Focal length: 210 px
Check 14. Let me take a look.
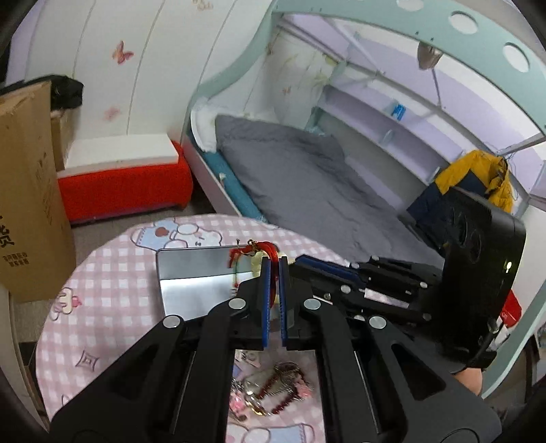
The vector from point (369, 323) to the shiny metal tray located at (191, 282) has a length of 0.225 m.
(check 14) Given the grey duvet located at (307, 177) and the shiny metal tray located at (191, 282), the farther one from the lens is the grey duvet.
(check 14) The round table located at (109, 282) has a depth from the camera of 0.181 m.
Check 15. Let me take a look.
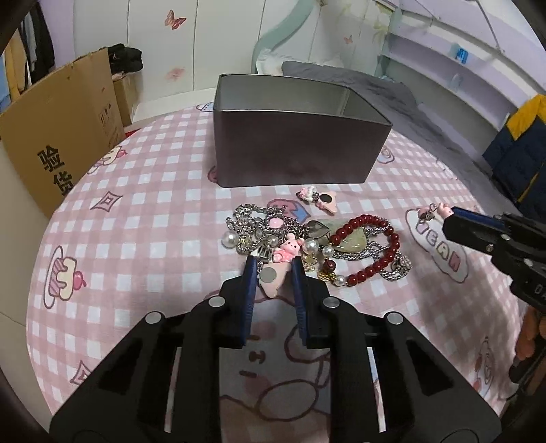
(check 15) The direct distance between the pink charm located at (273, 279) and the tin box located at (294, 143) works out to 0.093 m.
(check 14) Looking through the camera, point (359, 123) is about 1.514 m away.
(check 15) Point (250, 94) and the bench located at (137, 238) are 0.170 m apart.
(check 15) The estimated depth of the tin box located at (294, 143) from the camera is 0.145 m.
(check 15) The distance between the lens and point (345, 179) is 0.185 m.
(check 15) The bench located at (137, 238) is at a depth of 0.125 m.
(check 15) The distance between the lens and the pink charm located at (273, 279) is 0.121 m.
